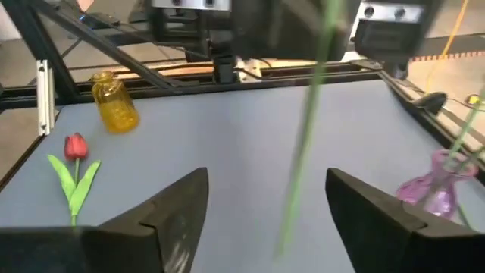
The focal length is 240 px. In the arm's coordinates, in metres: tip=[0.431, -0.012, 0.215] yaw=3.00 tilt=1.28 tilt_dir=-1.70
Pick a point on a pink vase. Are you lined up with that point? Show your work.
Pink vase: pixel (428, 192)
Going straight down, the gripper lands: below the image
Offset right in the image ≈ 0.184 m
Offset up in the image ≈ 0.100 m
Image right, in the arm's axes = (cos(yaw), sin(yaw)) = (cos(3.00), sin(3.00)) = (-0.990, 0.141)
Image up, in the arm's axes = (-sin(yaw), cos(yaw)) = (-0.141, -0.990)
Move = offset right × image right + offset up × image up = 0.184 × (-0.990, 0.141) + 0.100 × (-0.141, -0.990) = (-0.196, -0.073) m
Goal = tip + move = (0.431, -0.012) + (-0.196, -0.073) = (0.235, -0.085) m
Length of the move = √((-0.196)² + (-0.073)²) = 0.209 m
Lined up (within 0.02 m)? 0.209 ≥ 0.02, so no
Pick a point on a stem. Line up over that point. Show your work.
Stem: pixel (78, 160)
Going straight down, the gripper lands: below the image
Offset right in the image ≈ -0.305 m
Offset up in the image ≈ 0.229 m
Image right, in the arm's axes = (cos(yaw), sin(yaw)) = (cos(3.00), sin(3.00)) = (-0.990, 0.141)
Image up, in the arm's axes = (-sin(yaw), cos(yaw)) = (-0.141, -0.990)
Move = offset right × image right + offset up × image up = -0.305 × (-0.990, 0.141) + 0.229 × (-0.141, -0.990) = (0.270, -0.270) m
Goal = tip + move = (0.431, -0.012) + (0.270, -0.270) = (0.701, -0.282) m
Length of the move = √(0.270² + (-0.270)²) = 0.382 m
Lined up before moving (within 0.02 m)? 0.382 ≥ 0.02, so no
